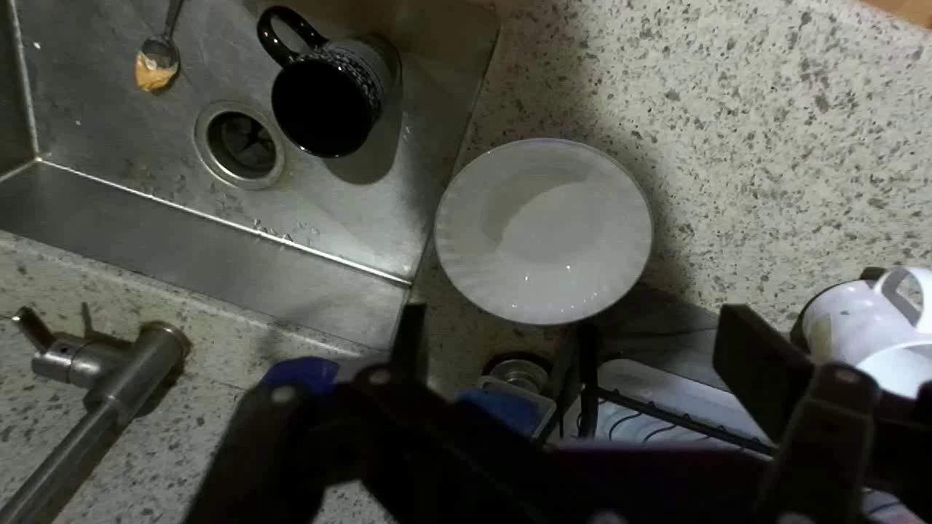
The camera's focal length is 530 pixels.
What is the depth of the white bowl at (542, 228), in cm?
43.7
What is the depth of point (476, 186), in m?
0.442
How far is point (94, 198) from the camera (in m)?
0.650
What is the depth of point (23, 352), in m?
0.635
